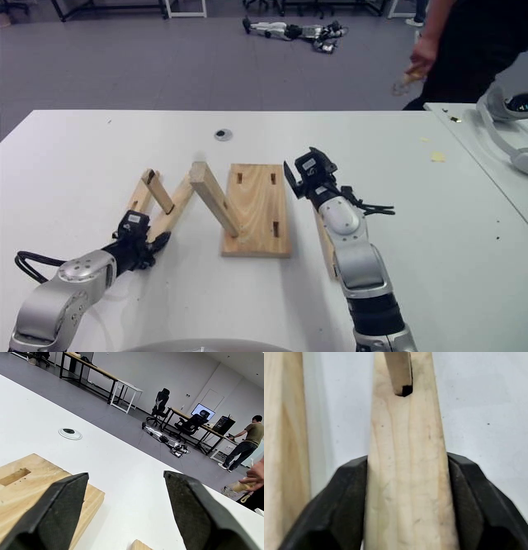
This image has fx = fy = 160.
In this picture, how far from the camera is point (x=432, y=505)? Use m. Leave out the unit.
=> 0.071
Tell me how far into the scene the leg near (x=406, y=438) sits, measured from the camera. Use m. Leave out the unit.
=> 0.085
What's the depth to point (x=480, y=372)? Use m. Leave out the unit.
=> 0.135
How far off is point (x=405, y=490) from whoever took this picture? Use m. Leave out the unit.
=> 0.075
